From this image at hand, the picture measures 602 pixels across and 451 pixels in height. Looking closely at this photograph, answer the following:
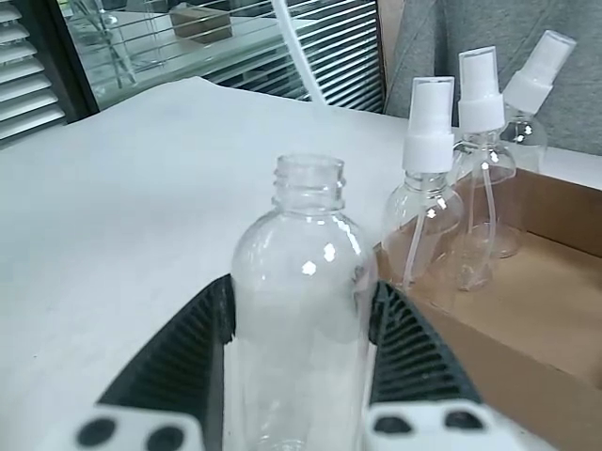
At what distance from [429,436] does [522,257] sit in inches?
10.57

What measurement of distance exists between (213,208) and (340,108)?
268 millimetres

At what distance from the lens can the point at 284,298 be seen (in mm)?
123

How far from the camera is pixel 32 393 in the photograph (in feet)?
0.840

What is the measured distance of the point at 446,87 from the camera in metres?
0.175

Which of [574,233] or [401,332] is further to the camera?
[574,233]

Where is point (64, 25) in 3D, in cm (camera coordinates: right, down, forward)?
(-35.0, -28.5, 60.3)

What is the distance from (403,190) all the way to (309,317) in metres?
0.100

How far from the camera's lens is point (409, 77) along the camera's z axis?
492 mm

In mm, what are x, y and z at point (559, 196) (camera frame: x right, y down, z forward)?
(169, -20, 290)

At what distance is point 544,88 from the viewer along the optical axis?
9.08 inches

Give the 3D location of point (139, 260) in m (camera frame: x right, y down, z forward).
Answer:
(-0.142, 0.029, 0.353)

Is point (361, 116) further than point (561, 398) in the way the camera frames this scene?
Yes

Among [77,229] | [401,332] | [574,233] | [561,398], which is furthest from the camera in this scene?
[77,229]

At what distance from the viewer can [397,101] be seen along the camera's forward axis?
1.714ft

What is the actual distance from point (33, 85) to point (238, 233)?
0.468 meters

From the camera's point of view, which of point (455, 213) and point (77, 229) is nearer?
point (455, 213)

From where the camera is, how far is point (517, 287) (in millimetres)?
286

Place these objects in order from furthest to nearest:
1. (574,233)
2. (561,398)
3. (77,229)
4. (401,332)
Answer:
(77,229), (574,233), (561,398), (401,332)

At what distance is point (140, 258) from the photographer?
0.355 metres

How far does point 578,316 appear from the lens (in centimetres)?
26.2

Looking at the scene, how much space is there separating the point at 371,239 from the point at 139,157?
1.058ft

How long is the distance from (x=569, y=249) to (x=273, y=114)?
1.360ft
